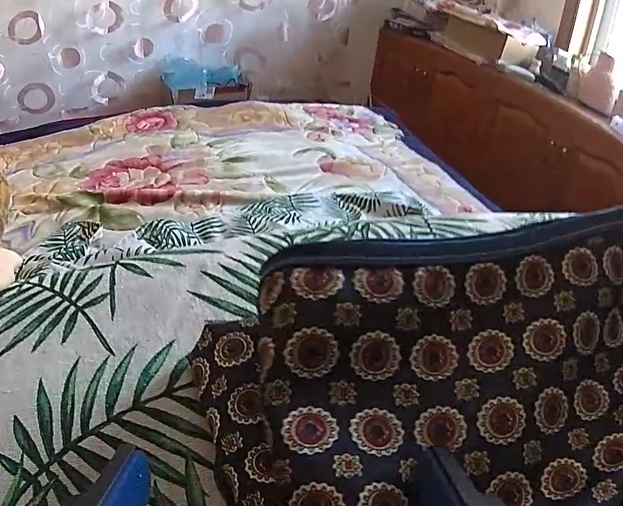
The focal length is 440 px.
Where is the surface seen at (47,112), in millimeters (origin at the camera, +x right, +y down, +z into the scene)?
(-1071, -646, 1573)

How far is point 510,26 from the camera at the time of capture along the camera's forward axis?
5.161 ft

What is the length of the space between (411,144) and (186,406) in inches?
49.38

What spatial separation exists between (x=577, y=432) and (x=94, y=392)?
18.5 centimetres

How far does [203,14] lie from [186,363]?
1881mm

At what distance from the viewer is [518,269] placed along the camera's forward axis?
146mm

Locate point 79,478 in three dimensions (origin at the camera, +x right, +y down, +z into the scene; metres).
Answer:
(-0.085, 0.079, 0.131)

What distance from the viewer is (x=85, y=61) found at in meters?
1.55

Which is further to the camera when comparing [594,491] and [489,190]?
[489,190]

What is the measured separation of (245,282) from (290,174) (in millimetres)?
766

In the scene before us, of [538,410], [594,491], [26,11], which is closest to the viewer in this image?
[594,491]

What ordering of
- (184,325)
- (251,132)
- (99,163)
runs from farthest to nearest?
(251,132) > (99,163) > (184,325)

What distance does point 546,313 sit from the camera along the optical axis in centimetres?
14.2

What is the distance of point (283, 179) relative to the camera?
95.0 centimetres

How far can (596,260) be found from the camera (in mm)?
146

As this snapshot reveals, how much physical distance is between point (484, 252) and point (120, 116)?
122.8 cm

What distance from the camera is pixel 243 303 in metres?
0.22

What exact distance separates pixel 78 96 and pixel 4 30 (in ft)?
1.51

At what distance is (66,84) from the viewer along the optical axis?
1.56 m

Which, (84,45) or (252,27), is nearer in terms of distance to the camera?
(84,45)

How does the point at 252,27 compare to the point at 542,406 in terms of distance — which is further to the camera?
the point at 252,27

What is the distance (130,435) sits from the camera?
149 millimetres

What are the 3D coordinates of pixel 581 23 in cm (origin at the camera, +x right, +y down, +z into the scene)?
(116.5, -106.8, 149.7)
